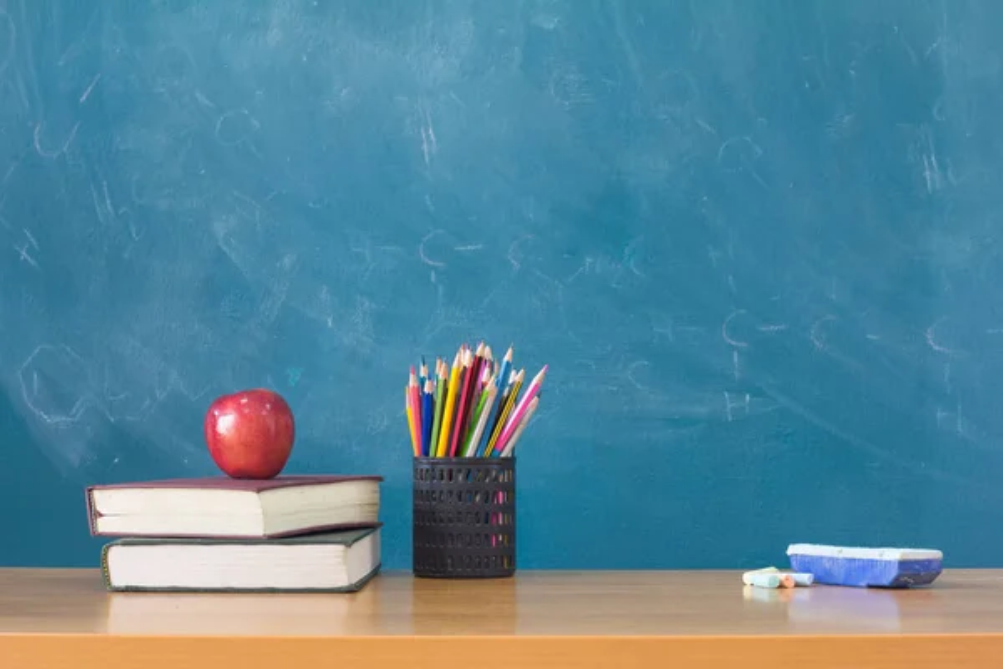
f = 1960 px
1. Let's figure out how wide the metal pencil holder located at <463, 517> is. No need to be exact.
~8 cm
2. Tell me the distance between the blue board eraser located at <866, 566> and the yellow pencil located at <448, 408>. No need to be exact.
~37 cm
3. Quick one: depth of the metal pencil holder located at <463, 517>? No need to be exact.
~165 cm
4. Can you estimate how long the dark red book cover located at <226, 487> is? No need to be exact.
~23 cm
